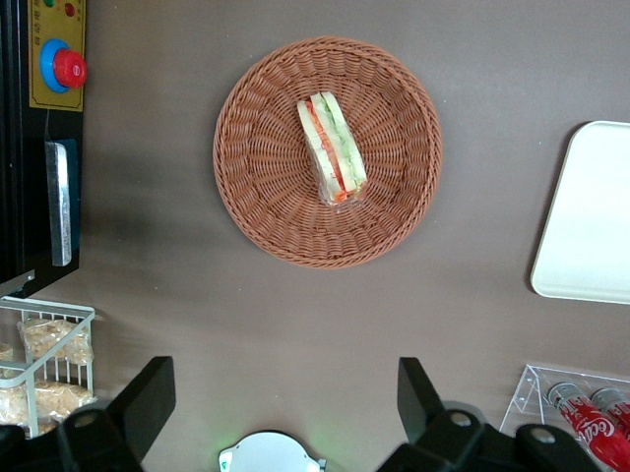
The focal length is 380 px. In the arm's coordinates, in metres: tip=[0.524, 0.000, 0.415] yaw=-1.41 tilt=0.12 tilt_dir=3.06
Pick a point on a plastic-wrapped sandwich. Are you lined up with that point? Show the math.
Plastic-wrapped sandwich: at (331, 143)
Spot straight below the gripper: (315, 198)
Error right in the picture ≈ 0.021 m
Error up in the picture ≈ 0.080 m
Picture right, in the arm's axes = (cos(yaw), sin(yaw)) = (cos(-1.41), sin(-1.41)) = (0.160, -0.987)
Picture up, in the arm's axes = (-sin(yaw), cos(yaw)) = (0.987, 0.160)
Move = error right × picture right + error up × picture up = 0.021 × (0.160, -0.987) + 0.080 × (0.987, 0.160) = (0.082, -0.008) m
Goal = tip + move = (0.524, 0.000) + (0.082, -0.008) = (0.606, -0.008) m
Length of the move = √(0.082² + (-0.008)²) = 0.082 m
Lined up (within 0.02 m)? 0.082 ≥ 0.02, so no
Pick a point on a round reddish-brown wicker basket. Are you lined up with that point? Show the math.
Round reddish-brown wicker basket: at (266, 177)
Spot straight below the gripper: (315, 198)
Error right in the picture ≈ -0.070 m
Error up in the picture ≈ 0.031 m
Picture right, in the arm's axes = (cos(yaw), sin(yaw)) = (cos(-1.41), sin(-1.41)) = (0.160, -0.987)
Picture up, in the arm's axes = (-sin(yaw), cos(yaw)) = (0.987, 0.160)
Move = error right × picture right + error up × picture up = -0.070 × (0.160, -0.987) + 0.031 × (0.987, 0.160) = (0.019, 0.074) m
Goal = tip + move = (0.524, 0.000) + (0.019, 0.074) = (0.543, 0.074) m
Length of the move = √(0.019² + 0.074²) = 0.076 m
Lined up (within 0.02 m)? 0.076 ≥ 0.02, so no
